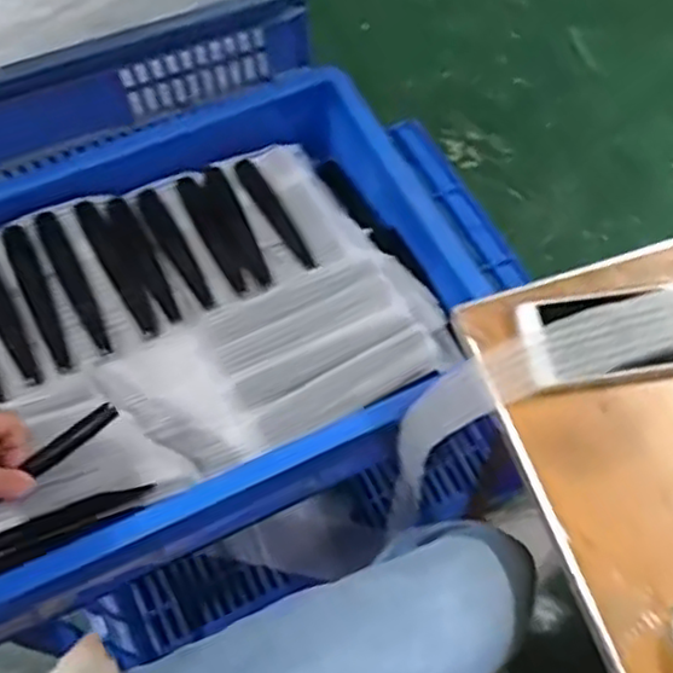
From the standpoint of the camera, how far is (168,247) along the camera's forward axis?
2.899 ft

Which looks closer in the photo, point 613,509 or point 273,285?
point 613,509

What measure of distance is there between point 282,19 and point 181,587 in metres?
0.793

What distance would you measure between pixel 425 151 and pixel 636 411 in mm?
536

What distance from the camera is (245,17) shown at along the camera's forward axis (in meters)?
0.842

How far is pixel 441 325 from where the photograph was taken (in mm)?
787

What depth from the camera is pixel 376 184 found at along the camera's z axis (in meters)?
0.987

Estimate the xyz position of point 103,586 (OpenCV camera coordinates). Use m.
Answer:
(-0.214, 0.234, 0.754)

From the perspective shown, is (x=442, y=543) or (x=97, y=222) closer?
(x=442, y=543)

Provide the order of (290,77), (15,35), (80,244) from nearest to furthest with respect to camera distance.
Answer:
(15,35), (80,244), (290,77)

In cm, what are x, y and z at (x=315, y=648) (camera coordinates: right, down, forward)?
(-1.3, 22.0, 55.2)

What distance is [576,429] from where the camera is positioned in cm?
59.0

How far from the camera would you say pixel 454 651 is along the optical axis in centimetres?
55.3

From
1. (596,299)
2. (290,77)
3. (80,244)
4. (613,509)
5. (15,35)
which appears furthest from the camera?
(290,77)

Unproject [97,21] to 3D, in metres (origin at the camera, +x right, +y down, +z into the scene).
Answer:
(-0.212, -0.283, 0.769)

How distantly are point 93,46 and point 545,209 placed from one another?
997 mm

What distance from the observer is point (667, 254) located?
658 millimetres

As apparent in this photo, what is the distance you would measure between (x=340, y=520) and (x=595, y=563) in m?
0.681

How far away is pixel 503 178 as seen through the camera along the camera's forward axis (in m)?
1.591

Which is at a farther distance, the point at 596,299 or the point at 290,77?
the point at 290,77

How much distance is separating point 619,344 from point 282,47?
52.8 cm

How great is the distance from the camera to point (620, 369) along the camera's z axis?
60.1 centimetres

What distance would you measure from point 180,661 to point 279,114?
1.973ft
